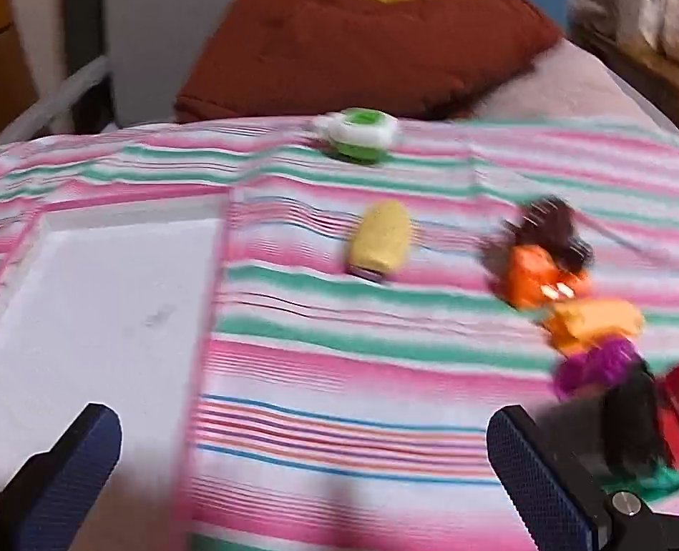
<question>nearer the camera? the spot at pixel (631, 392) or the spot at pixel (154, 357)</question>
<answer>spot at pixel (631, 392)</answer>
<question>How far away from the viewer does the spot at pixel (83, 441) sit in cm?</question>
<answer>8.0</answer>
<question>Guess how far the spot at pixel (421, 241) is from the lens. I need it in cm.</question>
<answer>33.2</answer>
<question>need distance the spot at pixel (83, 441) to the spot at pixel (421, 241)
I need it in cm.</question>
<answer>28.5</answer>
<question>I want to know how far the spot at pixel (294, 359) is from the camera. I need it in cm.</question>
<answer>25.2</answer>
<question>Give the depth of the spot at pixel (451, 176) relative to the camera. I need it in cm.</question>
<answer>39.9</answer>
